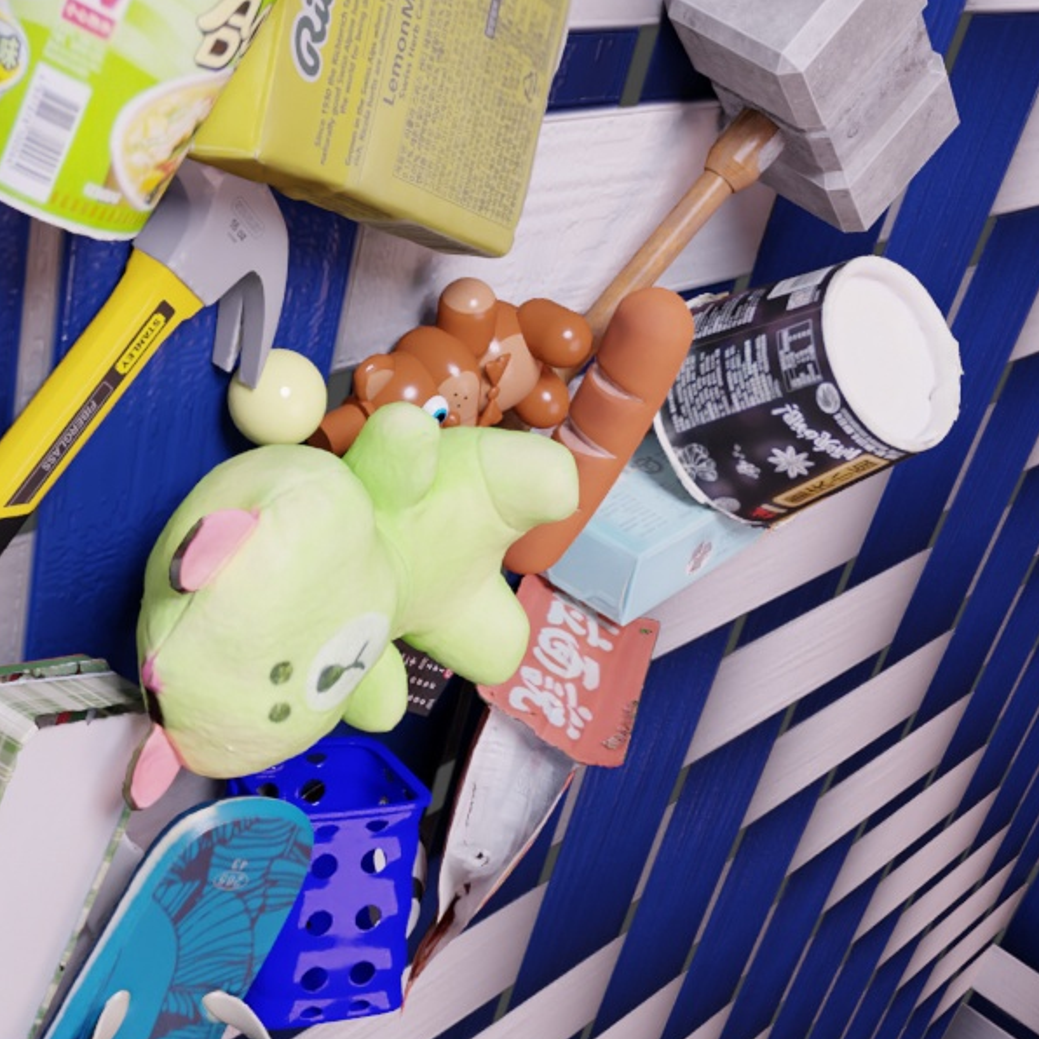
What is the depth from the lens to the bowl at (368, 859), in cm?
88.1
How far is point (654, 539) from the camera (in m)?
0.889
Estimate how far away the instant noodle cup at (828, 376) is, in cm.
84.9
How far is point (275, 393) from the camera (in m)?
0.628
